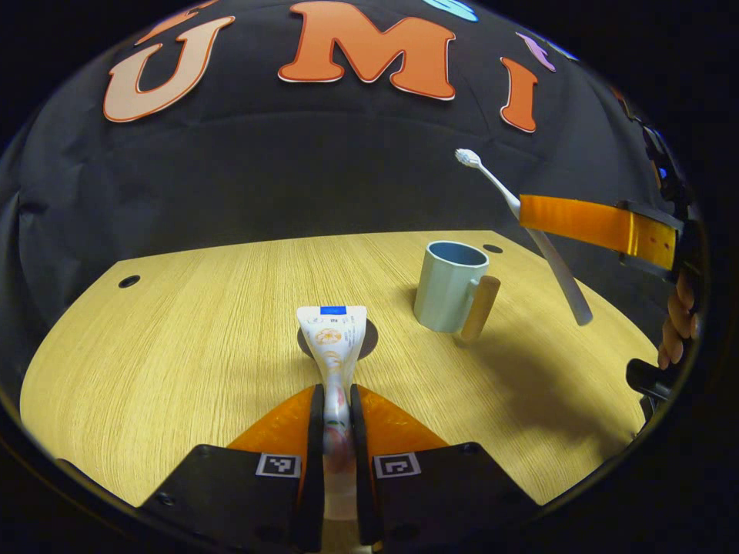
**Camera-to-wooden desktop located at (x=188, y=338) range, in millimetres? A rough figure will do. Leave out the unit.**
226

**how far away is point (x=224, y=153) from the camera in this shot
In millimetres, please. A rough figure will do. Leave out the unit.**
343

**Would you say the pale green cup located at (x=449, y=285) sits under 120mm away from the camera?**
no

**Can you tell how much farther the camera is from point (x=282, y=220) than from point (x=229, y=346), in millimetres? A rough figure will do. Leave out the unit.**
257

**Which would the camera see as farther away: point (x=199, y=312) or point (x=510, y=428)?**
point (x=199, y=312)

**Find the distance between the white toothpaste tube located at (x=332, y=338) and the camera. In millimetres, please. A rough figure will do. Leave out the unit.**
149

